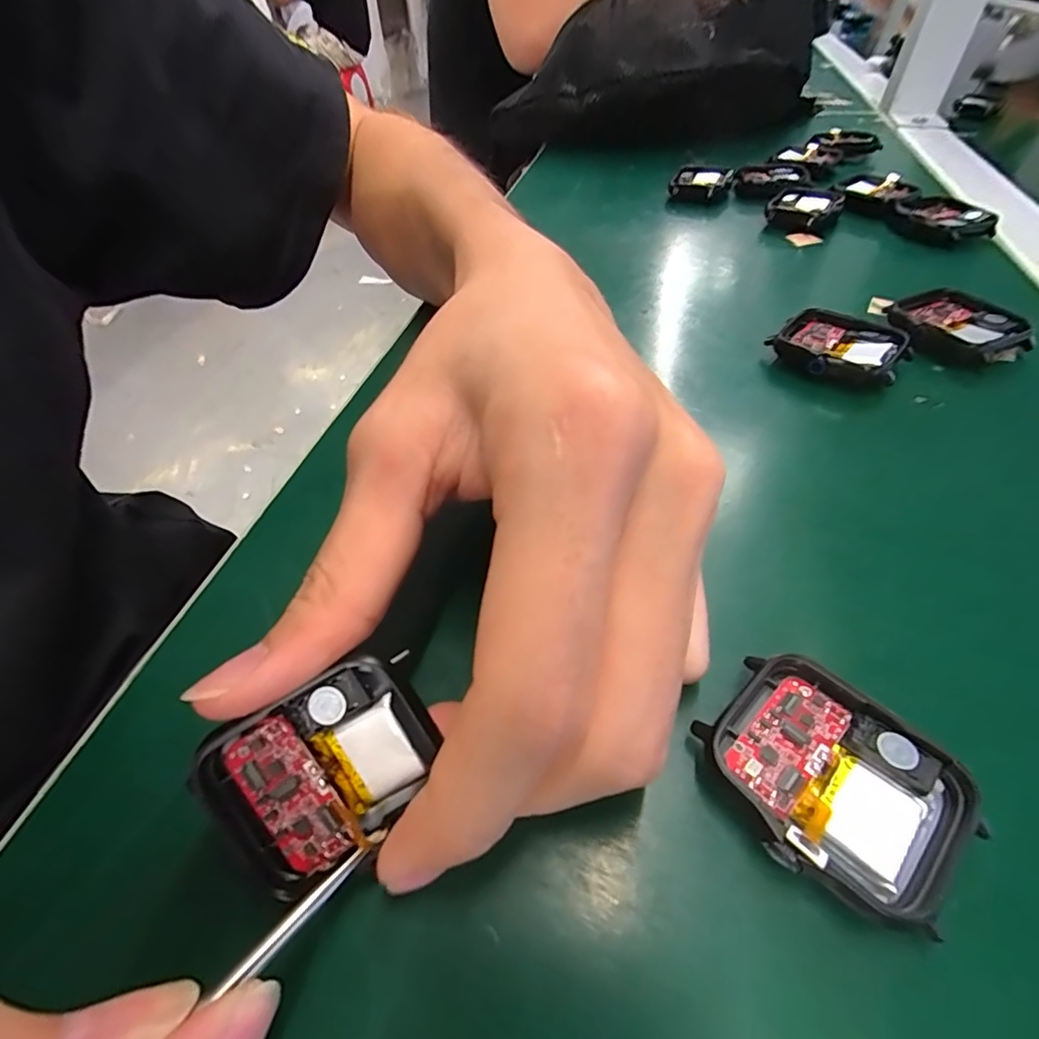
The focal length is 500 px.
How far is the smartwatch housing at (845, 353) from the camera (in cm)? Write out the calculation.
Opposite edges: (765, 341), (895, 374)
True size: about 5.5 cm
Size in pixels = sqrt((895 - 765)^2 + (374 - 341)^2) = 134 px
Distance = focal length * true size / size in pixels = 500 * 5.5 / 134 = 20.5 cm
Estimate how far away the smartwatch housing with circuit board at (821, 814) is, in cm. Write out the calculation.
Opposite edges: (693, 722), (945, 888)
True size: about 6.1 cm
Size in pixels = sqrt((945 - 693)^2 + (888 - 722)^2) = 302 px
Distance = focal length * true size / size in pixels = 500 * 6.1 / 302 = 10.1 cm
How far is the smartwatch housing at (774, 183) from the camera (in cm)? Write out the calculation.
Opposite edges: (732, 185), (809, 176)
True size: about 5.4 cm
Size in pixels = sqrt((809 - 732)^2 + (185 - 176)^2) = 78 px
Distance = focal length * true size / size in pixels = 500 * 5.4 / 78 = 34.6 cm
